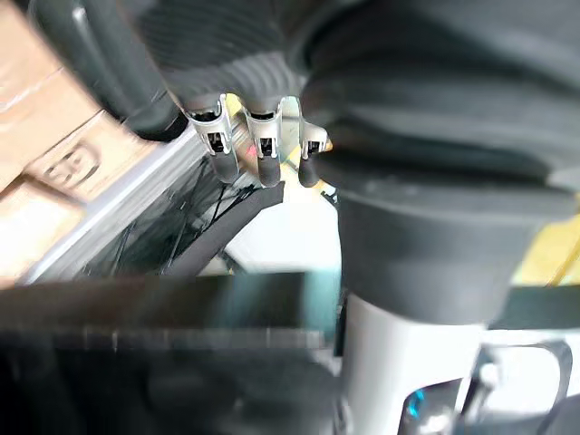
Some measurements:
Q1. More than 0.2 meters between the camera and the spot at pixel (x=157, y=388)?
A1. nope

Q2. Measured from the camera, is the spot at pixel (x=356, y=145) farther than the spot at pixel (x=47, y=414)?
A2. nope

Q3. Can you tell how far the spot at pixel (x=440, y=312) is from the camera? (Unit: meters) Just the number.
A3. 0.066

Q4. Would you say the spot at pixel (x=352, y=420) or the spot at pixel (x=426, y=54) is farther from the camera?
A4. spot at pixel (x=352, y=420)

Q5. Say the depth of the spot at pixel (x=303, y=333). (Unit: meters) Just the number.
A5. 0.085

Q6. Measure the straight-line distance from the spot at pixel (x=157, y=388) to the spot at pixel (x=303, y=333). (Unit: meters) Just the number.
A6. 0.069

